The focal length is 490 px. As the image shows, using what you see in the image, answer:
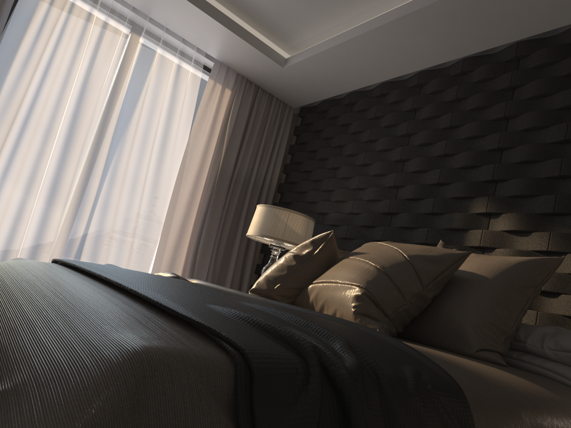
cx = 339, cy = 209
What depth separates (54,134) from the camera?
11.1 ft

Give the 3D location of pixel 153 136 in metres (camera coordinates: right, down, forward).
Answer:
(-1.49, -0.58, 3.92)

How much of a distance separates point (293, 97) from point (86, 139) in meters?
1.88

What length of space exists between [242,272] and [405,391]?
3765 millimetres

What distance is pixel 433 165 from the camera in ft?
10.6

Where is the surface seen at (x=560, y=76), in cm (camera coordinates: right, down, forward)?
(122, -74, 271)

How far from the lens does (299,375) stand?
0.79 metres

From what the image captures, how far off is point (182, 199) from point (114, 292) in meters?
3.11

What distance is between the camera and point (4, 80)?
320cm

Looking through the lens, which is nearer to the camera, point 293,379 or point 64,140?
point 293,379

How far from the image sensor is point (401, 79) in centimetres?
391

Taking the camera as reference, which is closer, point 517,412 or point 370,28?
point 517,412

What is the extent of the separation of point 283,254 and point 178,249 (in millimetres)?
875

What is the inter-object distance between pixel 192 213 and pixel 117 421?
3670 millimetres

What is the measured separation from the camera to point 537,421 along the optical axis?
1246 mm

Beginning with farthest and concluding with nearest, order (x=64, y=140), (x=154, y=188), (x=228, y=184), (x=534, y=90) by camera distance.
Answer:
(x=228, y=184)
(x=154, y=188)
(x=64, y=140)
(x=534, y=90)

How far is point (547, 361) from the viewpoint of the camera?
182 centimetres

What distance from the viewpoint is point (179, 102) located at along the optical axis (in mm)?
4066

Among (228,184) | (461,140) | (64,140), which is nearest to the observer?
(461,140)

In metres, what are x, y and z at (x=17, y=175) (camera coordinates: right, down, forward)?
(-2.14, -0.22, 3.26)

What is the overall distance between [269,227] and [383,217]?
81 centimetres

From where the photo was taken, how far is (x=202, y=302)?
1067mm

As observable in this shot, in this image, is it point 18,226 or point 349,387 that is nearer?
point 349,387
